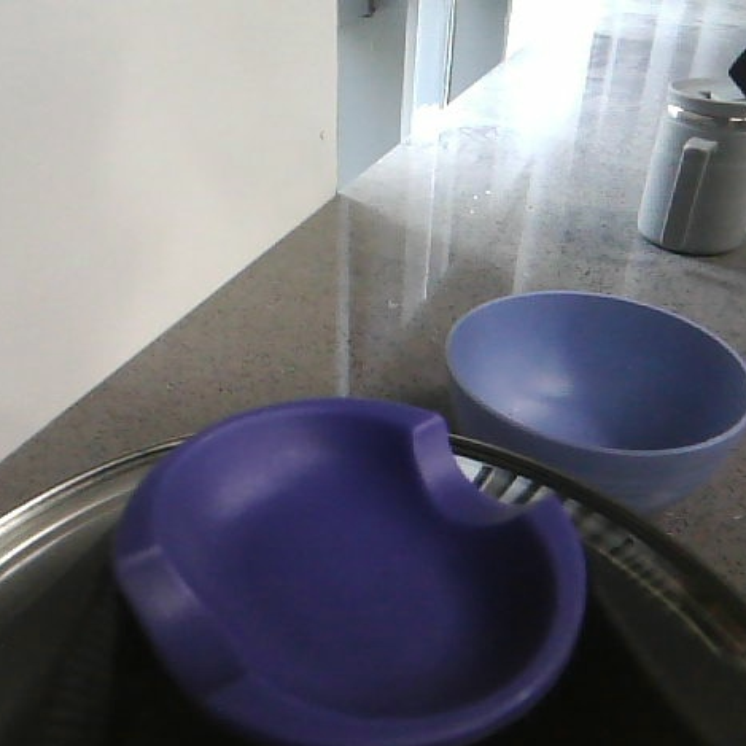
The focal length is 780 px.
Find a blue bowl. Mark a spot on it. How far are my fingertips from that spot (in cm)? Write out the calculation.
Where the fingertips would meet: pixel (343, 573), depth ≈ 11.6 cm
Blue bowl: pixel (605, 388), depth ≈ 45.5 cm
Ahead = object depth - fingertip depth = 45.5 - 11.6 = 33.9 cm
Right of the fingertips ≈ 15.0 cm
Down from the fingertips ≈ -1.1 cm
Straight-line distance = √(ahead² + right² + down²) = √(33.9² + 15.0² + (-1.1)²) = 37.1 cm
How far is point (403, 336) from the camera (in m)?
0.539
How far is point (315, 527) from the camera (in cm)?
11.5
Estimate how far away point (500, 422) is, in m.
0.370
